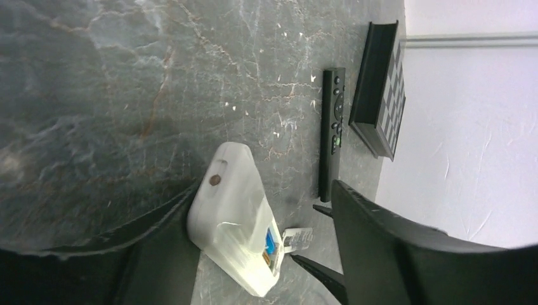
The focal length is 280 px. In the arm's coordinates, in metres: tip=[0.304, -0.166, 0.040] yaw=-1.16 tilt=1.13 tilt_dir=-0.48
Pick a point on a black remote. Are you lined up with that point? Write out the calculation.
Black remote: pixel (335, 73)
Spot straight below the gripper: (221, 176)
Gap right in the picture ≈ 0.158 m
Gap up in the picture ≈ 0.061 m
Picture right, in the arm's axes = (cos(yaw), sin(yaw)) = (cos(-1.16), sin(-1.16)) = (0.399, -0.917)
Picture up, in the arm's axes = (-sin(yaw), cos(yaw)) = (0.917, 0.399)
Move = gap right × picture right + gap up × picture up = 0.158 × (0.399, -0.917) + 0.061 × (0.917, 0.399) = (0.119, -0.121) m
Goal = tip + move = (0.304, -0.166) + (0.119, -0.121) = (0.423, -0.287) m
Distance to move = √(0.119² + (-0.121)²) = 0.170 m
Lined up (within 0.02 m)? 0.170 ≥ 0.02, so no
